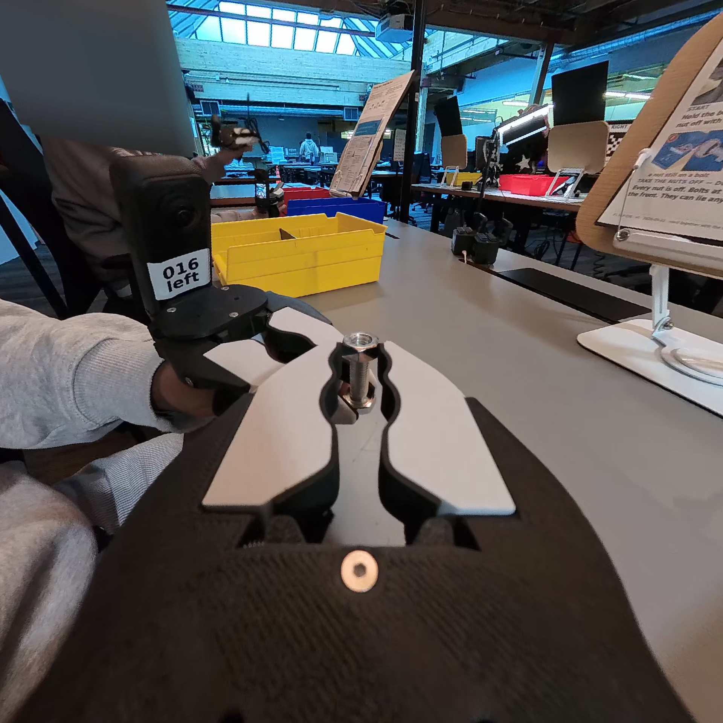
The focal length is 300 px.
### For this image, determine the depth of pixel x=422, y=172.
4.934 meters

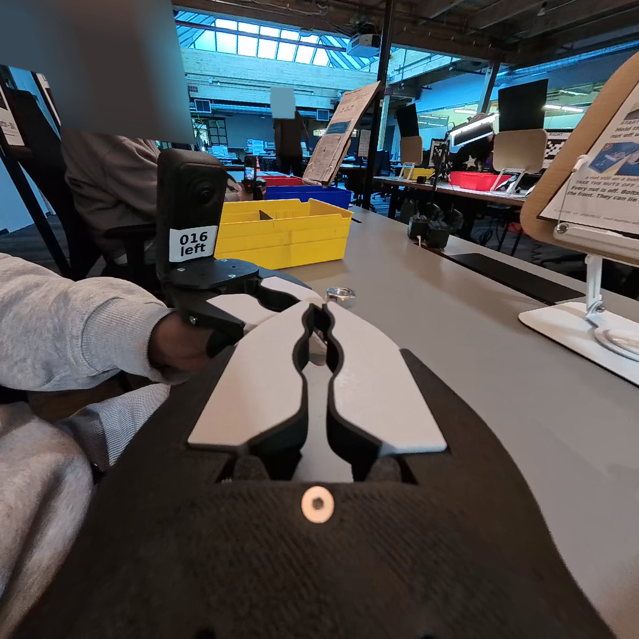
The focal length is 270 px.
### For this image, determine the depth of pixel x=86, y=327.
0.247 meters

